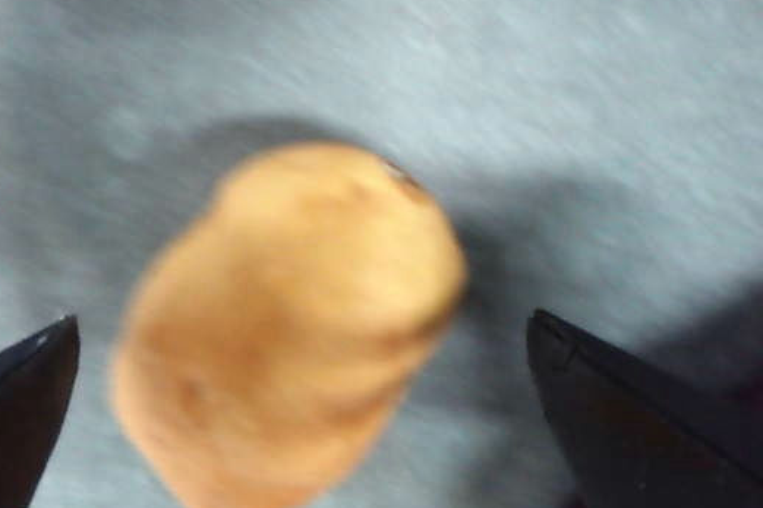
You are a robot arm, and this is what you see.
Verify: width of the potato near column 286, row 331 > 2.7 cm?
Yes.
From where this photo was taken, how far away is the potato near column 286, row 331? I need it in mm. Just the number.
131
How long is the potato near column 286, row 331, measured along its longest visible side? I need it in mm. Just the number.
89
